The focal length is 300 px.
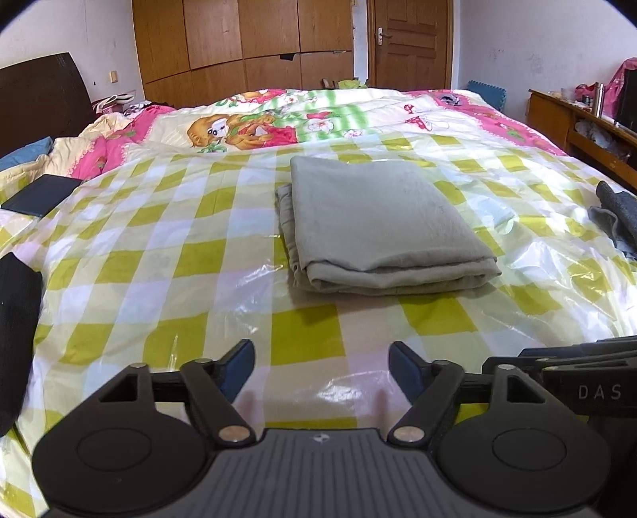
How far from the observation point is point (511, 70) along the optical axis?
62.09 inches

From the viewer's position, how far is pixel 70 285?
0.917 feet

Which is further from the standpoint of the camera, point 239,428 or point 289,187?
point 289,187

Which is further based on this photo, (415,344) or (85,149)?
(85,149)

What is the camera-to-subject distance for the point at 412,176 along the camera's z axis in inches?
14.66

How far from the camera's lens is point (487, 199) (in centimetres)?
36.9

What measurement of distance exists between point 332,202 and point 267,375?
0.185 meters

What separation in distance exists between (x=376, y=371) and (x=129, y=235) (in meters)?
0.359

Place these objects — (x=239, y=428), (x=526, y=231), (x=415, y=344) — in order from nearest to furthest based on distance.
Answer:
(x=239, y=428) < (x=415, y=344) < (x=526, y=231)

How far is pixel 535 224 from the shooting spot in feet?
1.061

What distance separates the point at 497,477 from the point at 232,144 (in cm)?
74.8

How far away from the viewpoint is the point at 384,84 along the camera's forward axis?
242.9 centimetres

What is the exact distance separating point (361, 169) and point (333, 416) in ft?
0.984

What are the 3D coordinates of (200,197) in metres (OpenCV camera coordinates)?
(-0.176, -0.116, 0.403)

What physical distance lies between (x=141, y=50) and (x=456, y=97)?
7.437 feet

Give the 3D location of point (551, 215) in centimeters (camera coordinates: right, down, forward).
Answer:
(35.3, -9.1, 34.3)

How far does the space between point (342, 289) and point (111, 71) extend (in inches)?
86.54

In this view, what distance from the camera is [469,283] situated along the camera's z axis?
0.255m

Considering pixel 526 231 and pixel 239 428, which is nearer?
pixel 239 428

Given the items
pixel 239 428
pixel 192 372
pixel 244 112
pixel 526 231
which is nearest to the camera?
pixel 239 428

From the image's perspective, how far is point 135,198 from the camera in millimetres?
433

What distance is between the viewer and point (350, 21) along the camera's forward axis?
162.5cm

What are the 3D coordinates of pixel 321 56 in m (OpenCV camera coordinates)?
(0.020, -1.664, 1.806)
